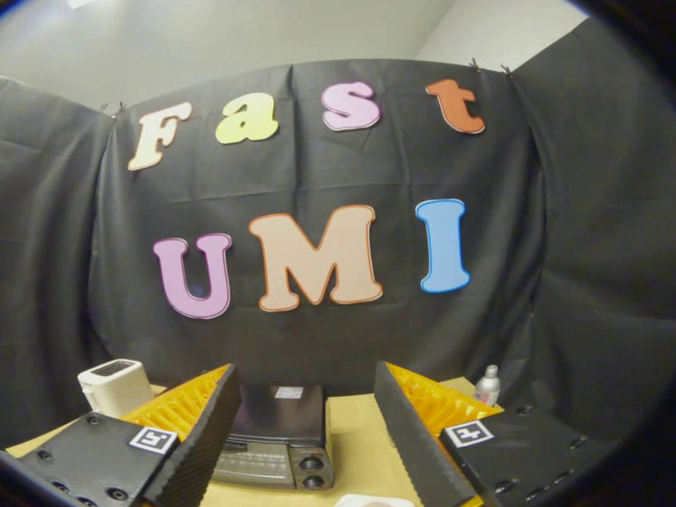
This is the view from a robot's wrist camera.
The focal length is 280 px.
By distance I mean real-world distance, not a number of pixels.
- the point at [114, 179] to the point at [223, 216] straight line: 0.617 m.
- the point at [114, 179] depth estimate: 0.861 m.
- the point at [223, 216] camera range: 0.833 m.
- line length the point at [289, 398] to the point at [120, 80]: 1.892 m.
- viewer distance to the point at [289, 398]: 0.477 m.
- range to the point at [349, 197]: 0.830 m.
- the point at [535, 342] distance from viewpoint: 0.802 m.
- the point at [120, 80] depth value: 0.897 m.
